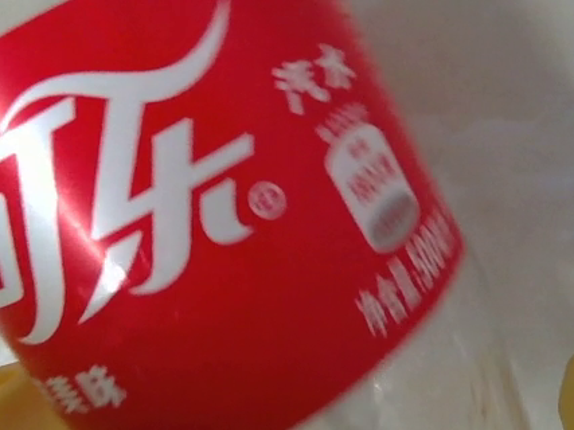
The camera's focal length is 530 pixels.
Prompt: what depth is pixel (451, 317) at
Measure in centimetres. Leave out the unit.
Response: 11.9

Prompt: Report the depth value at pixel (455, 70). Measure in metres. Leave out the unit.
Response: 0.106

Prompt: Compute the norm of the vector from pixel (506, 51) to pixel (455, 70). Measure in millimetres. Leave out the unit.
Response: 11

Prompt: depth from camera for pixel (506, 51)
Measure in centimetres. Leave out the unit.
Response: 10.5

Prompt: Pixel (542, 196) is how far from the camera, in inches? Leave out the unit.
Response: 4.4

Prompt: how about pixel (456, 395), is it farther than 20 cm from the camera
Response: no

